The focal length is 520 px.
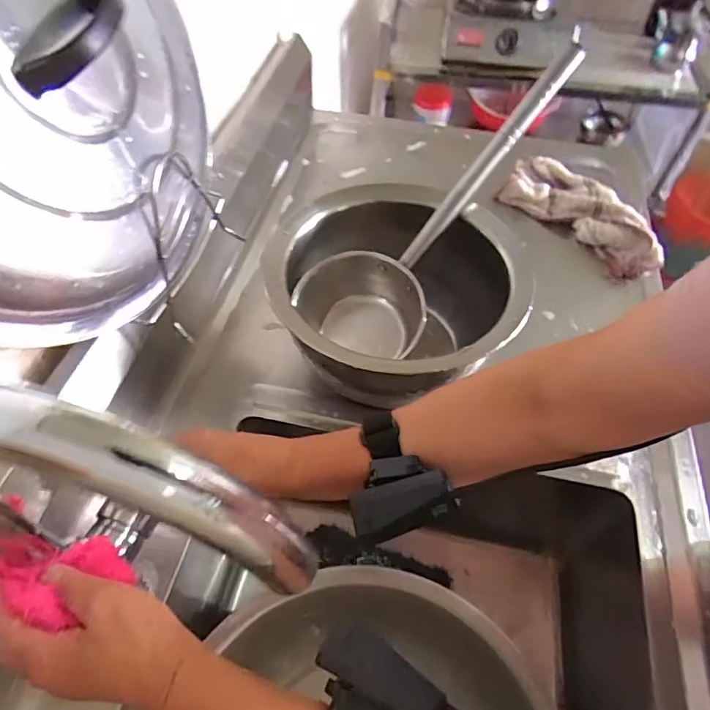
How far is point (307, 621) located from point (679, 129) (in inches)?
53.41

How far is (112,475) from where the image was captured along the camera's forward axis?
15.7 cm

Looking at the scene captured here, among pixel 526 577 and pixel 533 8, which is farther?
pixel 533 8

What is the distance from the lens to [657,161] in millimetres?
1317

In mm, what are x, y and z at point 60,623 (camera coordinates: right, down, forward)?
(-170, 155, 303)

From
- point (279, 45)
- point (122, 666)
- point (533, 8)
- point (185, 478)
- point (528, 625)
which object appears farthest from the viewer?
point (533, 8)

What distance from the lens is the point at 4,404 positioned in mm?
157

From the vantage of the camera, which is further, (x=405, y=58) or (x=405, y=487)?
(x=405, y=58)

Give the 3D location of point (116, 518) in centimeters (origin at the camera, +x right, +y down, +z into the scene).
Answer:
(-18.2, 12.5, 40.1)

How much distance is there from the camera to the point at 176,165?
1.438 feet

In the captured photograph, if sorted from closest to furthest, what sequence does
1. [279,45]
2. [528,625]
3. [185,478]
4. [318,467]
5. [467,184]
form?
1. [185,478]
2. [318,467]
3. [467,184]
4. [528,625]
5. [279,45]

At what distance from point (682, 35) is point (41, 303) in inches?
56.47

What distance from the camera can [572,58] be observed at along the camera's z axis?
52.9 cm

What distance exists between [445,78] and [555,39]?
0.255m

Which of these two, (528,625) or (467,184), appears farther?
(528,625)

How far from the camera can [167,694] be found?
0.289 metres

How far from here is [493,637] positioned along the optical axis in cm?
53.2

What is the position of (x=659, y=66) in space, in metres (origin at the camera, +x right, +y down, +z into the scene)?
(0.704, -0.666, 1.210)

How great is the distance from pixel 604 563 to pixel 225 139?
876mm

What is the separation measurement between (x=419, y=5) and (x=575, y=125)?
588 millimetres

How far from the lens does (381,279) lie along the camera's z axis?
1.901ft

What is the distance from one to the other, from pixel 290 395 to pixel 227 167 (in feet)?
0.937

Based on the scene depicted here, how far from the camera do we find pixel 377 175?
33.51 inches
